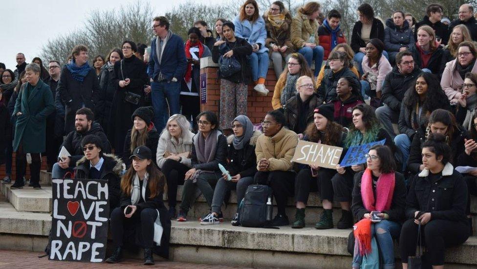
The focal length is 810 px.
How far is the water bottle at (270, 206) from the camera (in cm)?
1021.1
